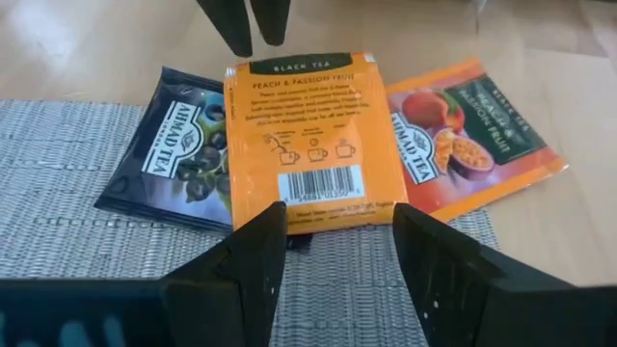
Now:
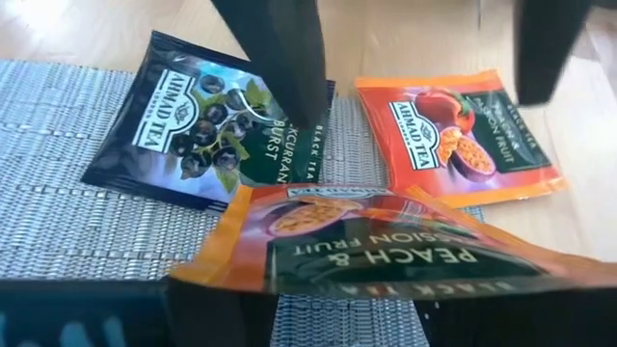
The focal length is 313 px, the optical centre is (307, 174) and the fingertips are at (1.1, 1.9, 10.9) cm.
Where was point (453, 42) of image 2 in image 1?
[451, 49]
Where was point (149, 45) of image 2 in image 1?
[160, 81]
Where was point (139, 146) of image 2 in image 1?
[148, 172]
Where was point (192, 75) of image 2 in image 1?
[198, 105]
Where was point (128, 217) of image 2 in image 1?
[137, 244]
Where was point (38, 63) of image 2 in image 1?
[52, 101]
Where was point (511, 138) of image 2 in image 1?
[503, 126]
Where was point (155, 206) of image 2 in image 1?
[162, 232]
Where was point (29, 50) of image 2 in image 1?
[45, 90]
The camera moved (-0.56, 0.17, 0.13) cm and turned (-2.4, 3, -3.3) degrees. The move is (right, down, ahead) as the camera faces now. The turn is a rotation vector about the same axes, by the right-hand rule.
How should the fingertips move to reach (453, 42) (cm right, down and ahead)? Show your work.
In image 1: (451, 49)
Lens distortion: small
With the camera's turn undone = (451, 49) rotated by (2.4, -3, 3.3) degrees = (441, 45)
Shift in x = 441 - 453 = -12 px
Pixels from centre = 441 - 307 = 134 px
Depth = (focal length · move right - pixels from centre · move ahead) / shift = (313 · (-0.56) - 134 · 0.13) / (-12) = (-175.28 - 17.42) / (-12) = -192.7 / (-12) = 16.1 cm
Right of the camera = (x - centre x) · depth / focal length = (453 - 307) · 16.1 / 313 = 7.5 cm
Down from the camera = (y - centre y) · depth / focal length = (42 - 174) · 16.1 / 313 = -6.8 cm
From the fingertips = (right, down, depth) - fingertips = (7.5, -6.8, 16.1) - (1.1, 1.9, 10.9) = (6.4, -8.7, 5.2) cm
Between the fingers? no
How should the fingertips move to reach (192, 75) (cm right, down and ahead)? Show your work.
In image 1: (198, 105)
Lens distortion: small
With the camera's turn undone = (198, 105) rotated by (2.4, -3, 3.3) degrees = (183, 83)
Shift in x = 183 - 192 = -9 px, too small to triangulate
Estimated depth ≈ 12.3 cm
Right of the camera = (x - centre x) · depth / focal length = (192 - 307) · 12.3 / 313 = -4.5 cm
Down from the camera = (y - centre y) · depth / focal length = (75 - 174) · 12.3 / 313 = -3.9 cm
From the fingertips = (right, down, depth) - fingertips = (-4.5, -3.9, 12.3) - (1.1, 1.9, 10.9) = (-5.6, -5.8, 1.4) cm
Between the fingers? no
